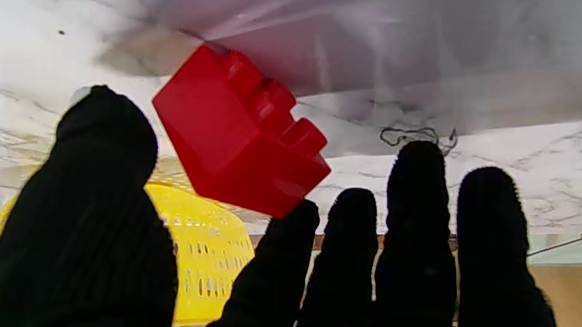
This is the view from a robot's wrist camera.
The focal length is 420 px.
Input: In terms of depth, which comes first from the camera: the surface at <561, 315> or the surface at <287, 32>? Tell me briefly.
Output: The closer one is the surface at <287, 32>.
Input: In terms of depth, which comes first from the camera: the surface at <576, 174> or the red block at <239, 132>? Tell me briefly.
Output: The closer one is the red block at <239, 132>.
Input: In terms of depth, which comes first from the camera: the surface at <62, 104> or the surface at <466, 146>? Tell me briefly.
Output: The closer one is the surface at <62, 104>.
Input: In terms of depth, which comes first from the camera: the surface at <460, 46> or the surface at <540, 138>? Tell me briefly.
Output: The closer one is the surface at <460, 46>.
